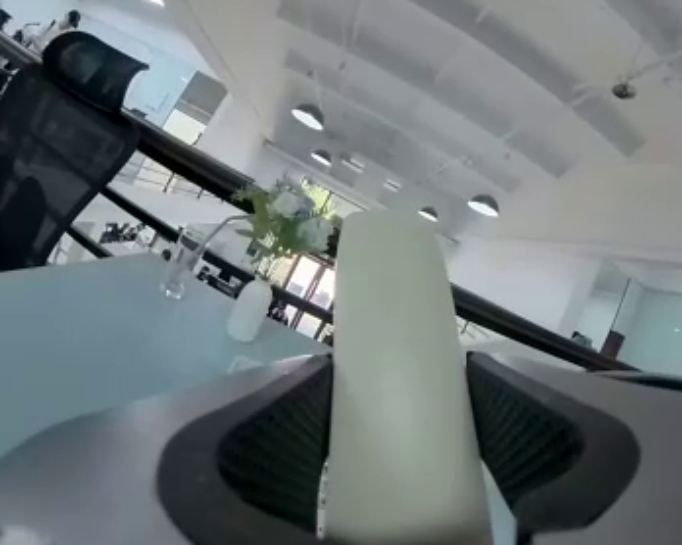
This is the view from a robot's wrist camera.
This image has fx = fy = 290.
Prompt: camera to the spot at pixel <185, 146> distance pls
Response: 76.0 centimetres

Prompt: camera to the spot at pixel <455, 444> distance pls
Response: 8.7 centimetres

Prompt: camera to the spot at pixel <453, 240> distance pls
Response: 621.0 centimetres

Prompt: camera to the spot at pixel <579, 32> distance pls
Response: 155.6 centimetres

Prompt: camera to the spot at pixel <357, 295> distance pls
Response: 11.1 centimetres

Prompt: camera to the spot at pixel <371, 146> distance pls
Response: 595.5 centimetres

